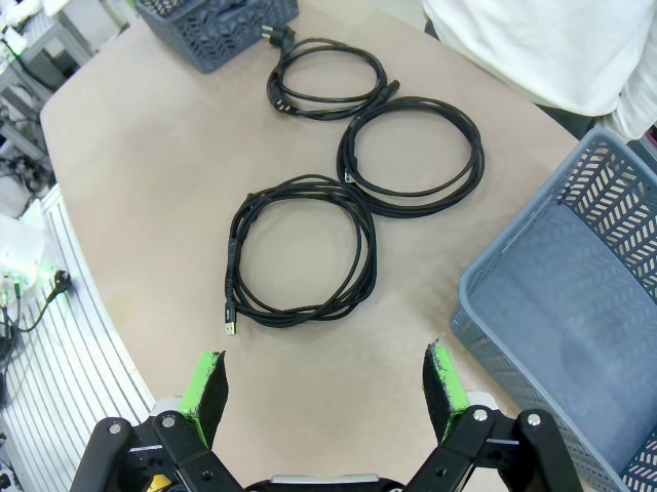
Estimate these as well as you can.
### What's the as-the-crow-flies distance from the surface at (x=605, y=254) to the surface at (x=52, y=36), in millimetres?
1941 millimetres

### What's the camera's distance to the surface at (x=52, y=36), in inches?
42.7 inches

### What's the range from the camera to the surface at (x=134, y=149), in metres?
0.501 metres

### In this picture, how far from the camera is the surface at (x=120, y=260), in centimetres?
44.0 centimetres

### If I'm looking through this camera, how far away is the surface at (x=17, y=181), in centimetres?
163.2 centimetres

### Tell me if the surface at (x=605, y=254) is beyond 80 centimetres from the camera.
nope

